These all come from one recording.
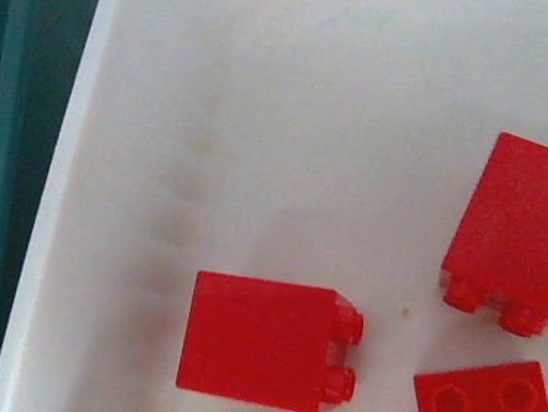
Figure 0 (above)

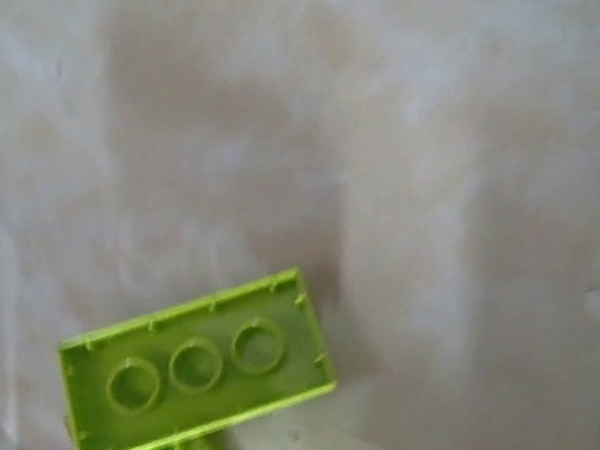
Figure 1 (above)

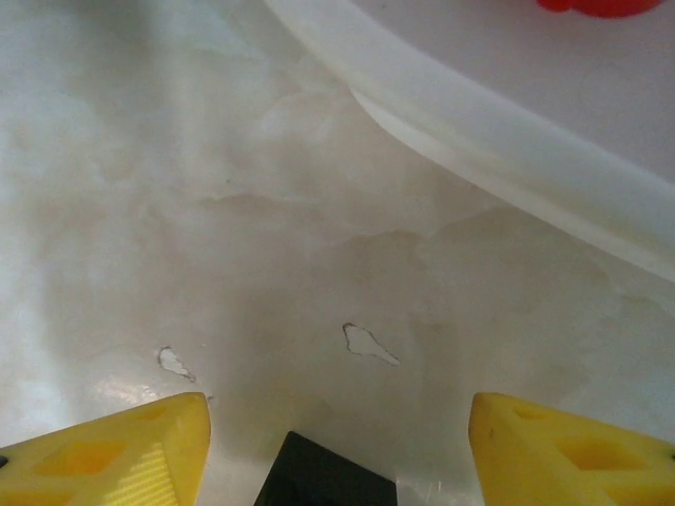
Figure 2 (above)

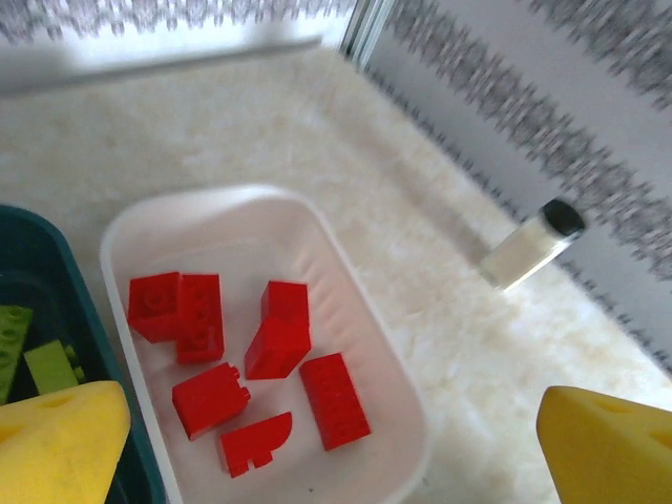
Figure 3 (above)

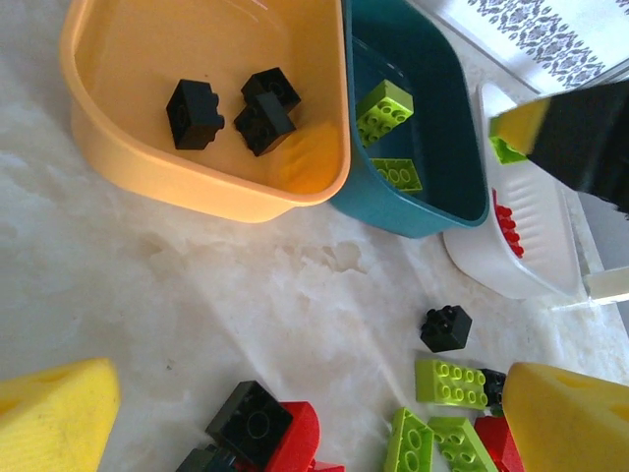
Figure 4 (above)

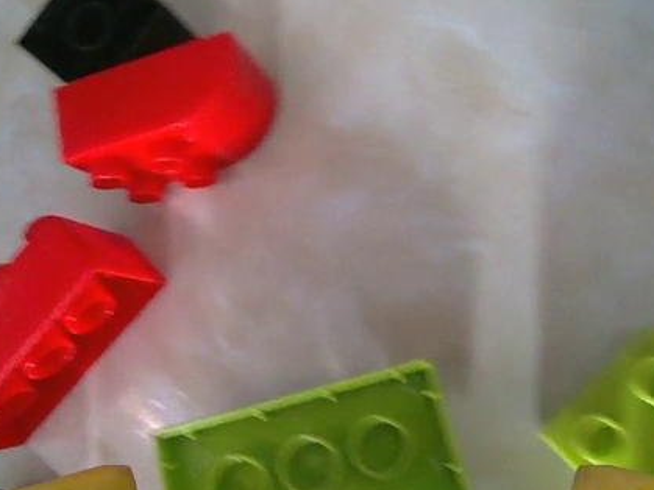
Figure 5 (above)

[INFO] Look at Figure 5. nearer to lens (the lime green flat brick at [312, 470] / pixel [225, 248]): lime green flat brick at [312, 470]
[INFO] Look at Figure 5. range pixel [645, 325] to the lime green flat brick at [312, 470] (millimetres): 82
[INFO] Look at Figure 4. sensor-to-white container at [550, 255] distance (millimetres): 434
